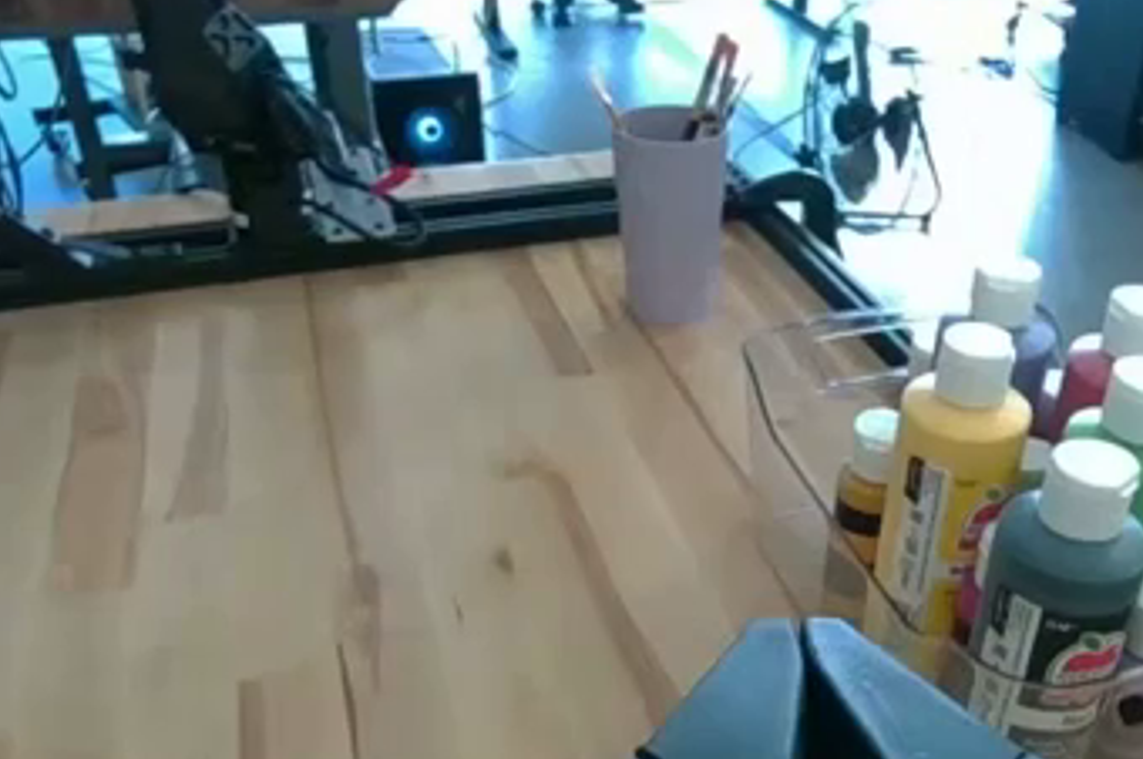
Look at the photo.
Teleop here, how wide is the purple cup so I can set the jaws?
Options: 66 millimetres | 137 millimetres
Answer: 66 millimetres
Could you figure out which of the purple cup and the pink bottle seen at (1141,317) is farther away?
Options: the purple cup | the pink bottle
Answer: the purple cup
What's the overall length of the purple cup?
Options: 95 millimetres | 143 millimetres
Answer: 143 millimetres
